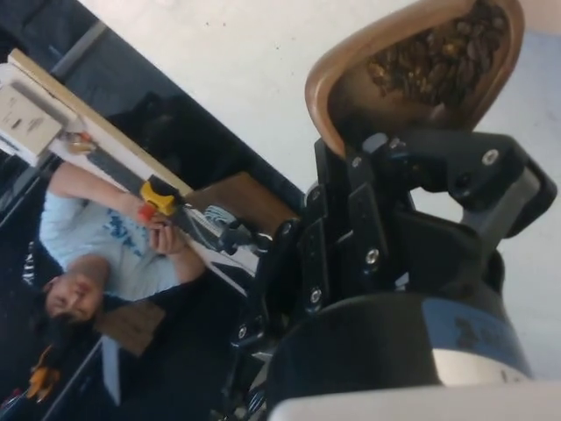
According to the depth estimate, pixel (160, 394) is 3.10 m from the camera.
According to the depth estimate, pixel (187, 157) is 1.49 m from the camera.
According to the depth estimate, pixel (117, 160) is 1.37 m from the camera.
